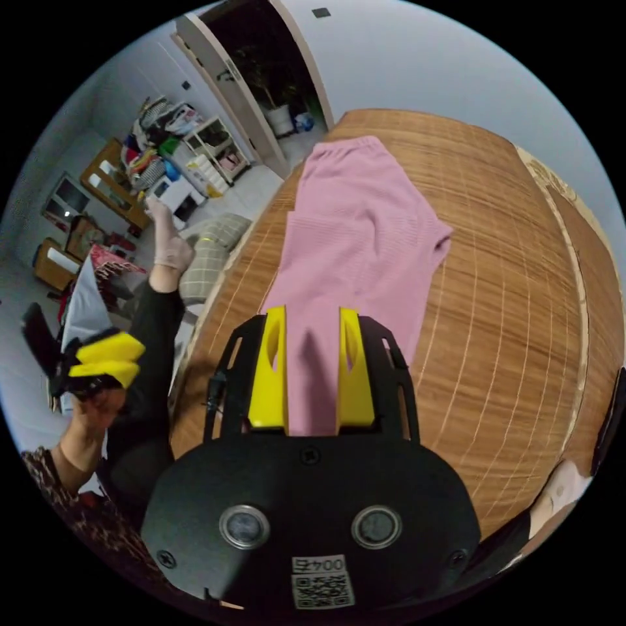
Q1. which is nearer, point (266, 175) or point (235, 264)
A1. point (235, 264)

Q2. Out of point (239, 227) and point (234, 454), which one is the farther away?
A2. point (239, 227)

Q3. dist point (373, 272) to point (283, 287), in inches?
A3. approximately 5.6 inches

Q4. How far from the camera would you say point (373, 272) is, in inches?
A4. approximately 10.0 inches

